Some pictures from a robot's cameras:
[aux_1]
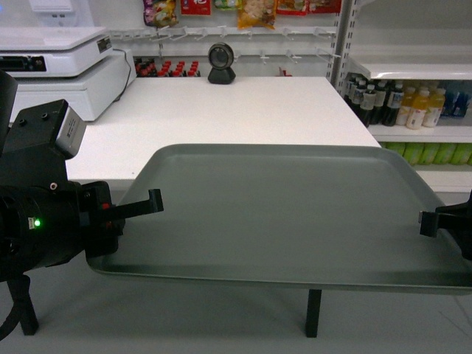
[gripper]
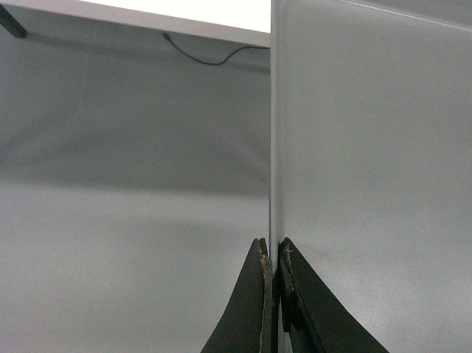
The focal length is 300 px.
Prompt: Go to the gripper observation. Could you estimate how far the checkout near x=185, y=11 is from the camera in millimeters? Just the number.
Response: 312

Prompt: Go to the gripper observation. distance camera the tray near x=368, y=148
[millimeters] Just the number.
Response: 129

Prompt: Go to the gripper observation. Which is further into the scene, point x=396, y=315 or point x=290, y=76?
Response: point x=290, y=76

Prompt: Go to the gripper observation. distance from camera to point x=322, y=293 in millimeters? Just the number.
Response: 73

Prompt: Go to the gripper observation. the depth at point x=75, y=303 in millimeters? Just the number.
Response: 861

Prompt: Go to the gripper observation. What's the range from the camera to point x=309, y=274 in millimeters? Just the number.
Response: 79

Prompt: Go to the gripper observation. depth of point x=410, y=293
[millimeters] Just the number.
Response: 118

